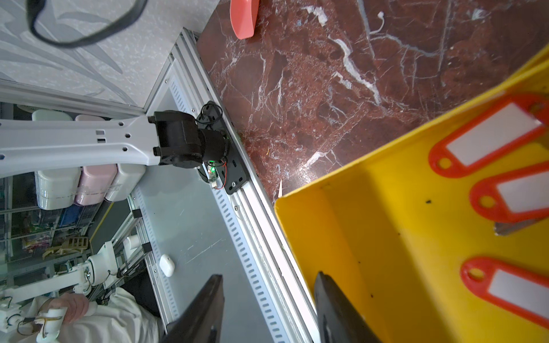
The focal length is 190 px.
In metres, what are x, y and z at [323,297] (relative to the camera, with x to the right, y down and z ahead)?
(0.024, 0.050, 0.083)

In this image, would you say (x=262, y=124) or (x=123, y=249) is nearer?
(x=262, y=124)

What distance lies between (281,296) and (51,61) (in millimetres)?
691

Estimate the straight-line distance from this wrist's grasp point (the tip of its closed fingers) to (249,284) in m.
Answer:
0.359

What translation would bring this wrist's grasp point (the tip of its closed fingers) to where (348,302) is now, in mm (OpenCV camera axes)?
(30, -4, -22)

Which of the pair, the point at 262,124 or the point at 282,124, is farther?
the point at 262,124

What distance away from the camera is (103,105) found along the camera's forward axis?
569 mm

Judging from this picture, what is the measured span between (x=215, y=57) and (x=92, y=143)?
0.997 feet

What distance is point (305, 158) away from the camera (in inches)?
12.80

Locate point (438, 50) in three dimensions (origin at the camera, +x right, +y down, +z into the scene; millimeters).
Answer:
(199, -133, 224)

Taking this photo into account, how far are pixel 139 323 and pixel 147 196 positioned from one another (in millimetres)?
441

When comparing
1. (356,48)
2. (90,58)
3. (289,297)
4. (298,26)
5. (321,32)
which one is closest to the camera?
(356,48)

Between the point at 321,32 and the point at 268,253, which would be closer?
the point at 321,32

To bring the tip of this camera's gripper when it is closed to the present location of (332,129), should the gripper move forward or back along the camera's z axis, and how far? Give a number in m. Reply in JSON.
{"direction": "forward", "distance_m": 0.203}

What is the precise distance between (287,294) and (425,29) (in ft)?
1.375

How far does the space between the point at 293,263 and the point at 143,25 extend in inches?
23.66

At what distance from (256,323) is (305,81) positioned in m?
0.451

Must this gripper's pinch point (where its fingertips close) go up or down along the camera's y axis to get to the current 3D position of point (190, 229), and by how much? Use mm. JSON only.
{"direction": "down", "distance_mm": 92}

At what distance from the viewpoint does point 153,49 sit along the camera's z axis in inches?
20.22

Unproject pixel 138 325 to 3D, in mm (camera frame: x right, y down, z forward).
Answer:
(-466, 517, 695)

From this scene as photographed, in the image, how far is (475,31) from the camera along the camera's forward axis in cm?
20.7

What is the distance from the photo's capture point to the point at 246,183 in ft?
1.320

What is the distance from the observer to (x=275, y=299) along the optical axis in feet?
1.224

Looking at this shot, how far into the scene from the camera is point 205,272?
1.622 ft

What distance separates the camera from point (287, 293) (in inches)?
14.03

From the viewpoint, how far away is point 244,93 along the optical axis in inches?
15.56

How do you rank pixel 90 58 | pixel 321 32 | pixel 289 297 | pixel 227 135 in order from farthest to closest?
pixel 90 58, pixel 227 135, pixel 289 297, pixel 321 32
